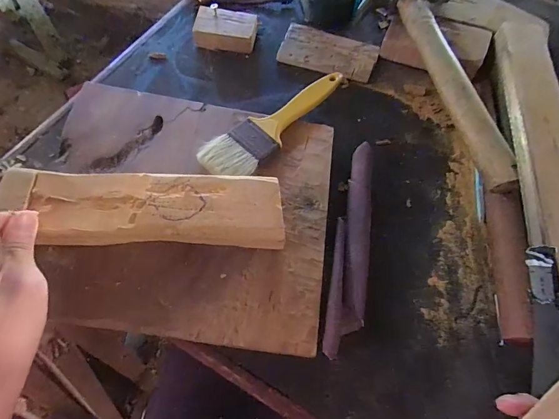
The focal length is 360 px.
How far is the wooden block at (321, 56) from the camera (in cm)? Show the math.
Edges: (282, 41), (375, 64)
Real span across the view: about 11.5 cm
Span in pixels = sqrt((375 - 282)^2 + (64 - 41)^2) = 96 px
Distance = focal length * real span / span in pixels = 360 * 11.5 / 96 = 43.1 cm
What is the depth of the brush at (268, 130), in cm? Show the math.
Edges: (199, 163), (343, 78)
Real span across the view: about 16.2 cm
Span in pixels = sqrt((343 - 199)^2 + (163 - 78)^2) = 167 px
Distance = focal length * real span / span in pixels = 360 * 16.2 / 167 = 34.9 cm
